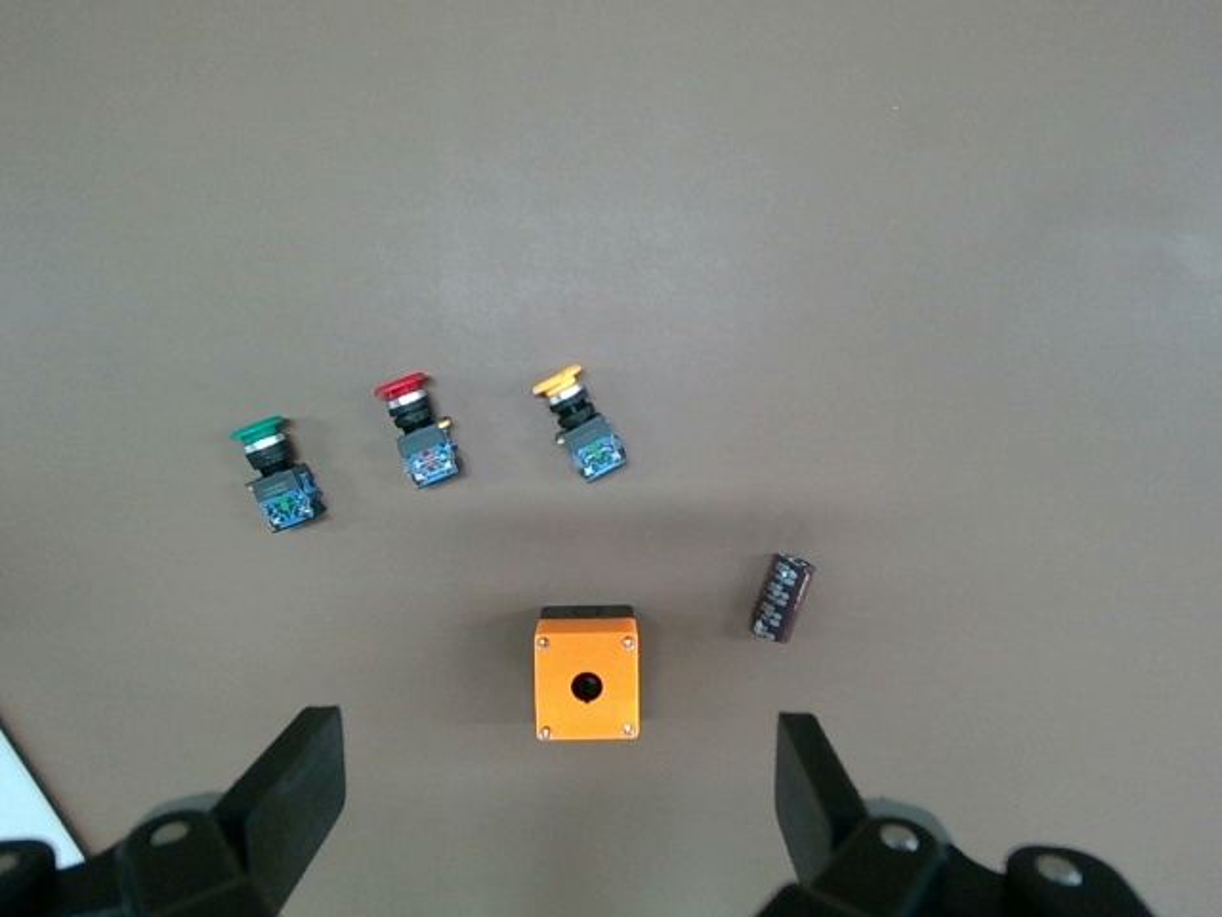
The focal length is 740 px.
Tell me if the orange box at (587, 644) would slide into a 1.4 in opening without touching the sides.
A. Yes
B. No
B
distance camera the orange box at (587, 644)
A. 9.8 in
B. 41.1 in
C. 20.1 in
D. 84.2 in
C
